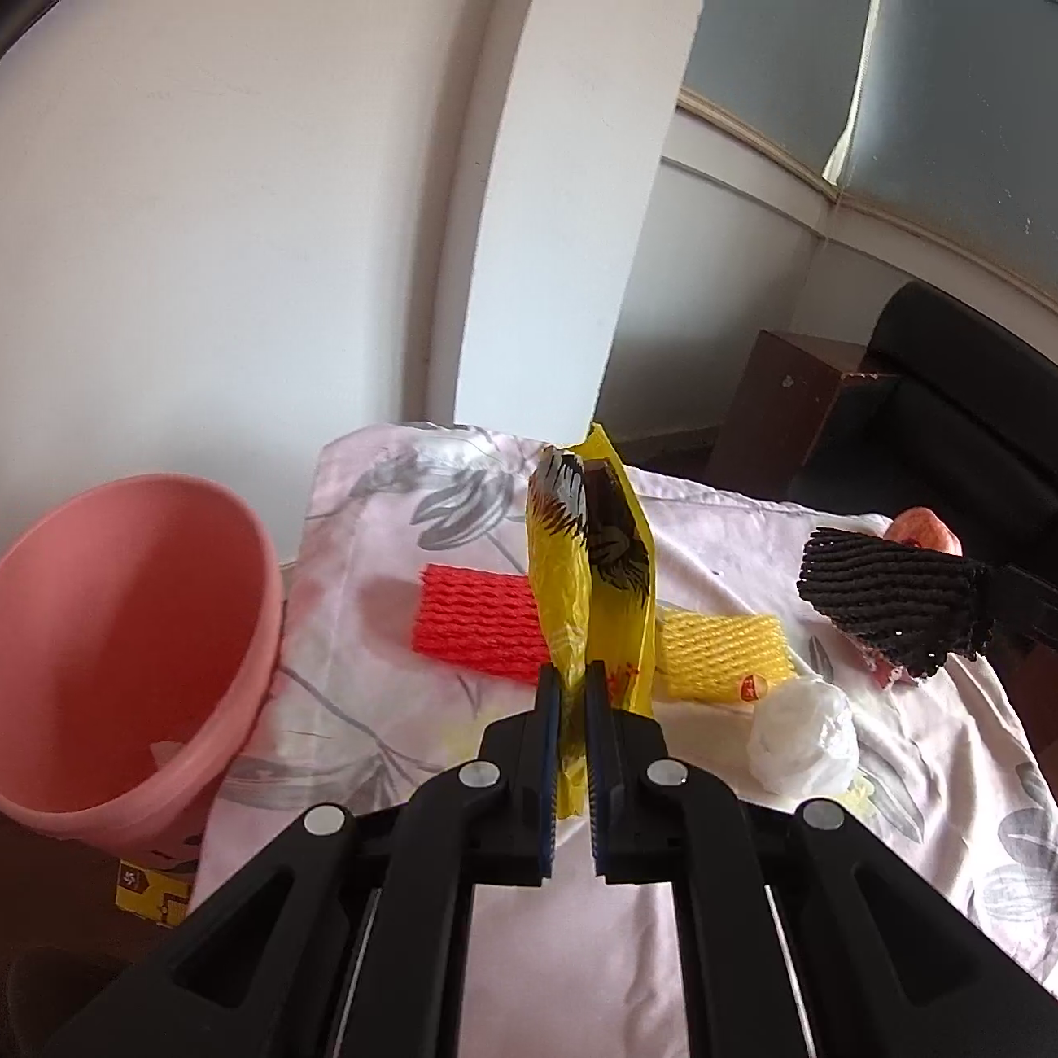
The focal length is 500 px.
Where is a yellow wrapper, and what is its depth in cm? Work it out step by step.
Location: (588, 531)
Opposite edges: (540, 625), (654, 612)
Size in the image = sqrt((654 - 540)^2 + (625 - 612)^2) = 115 px
Real size ≈ 2.9 cm
Depth = focal length * real size / size in the image = 500 * 2.9 / 115 = 12.6 cm
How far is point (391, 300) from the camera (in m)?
0.614
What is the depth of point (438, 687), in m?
0.227
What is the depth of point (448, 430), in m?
0.358
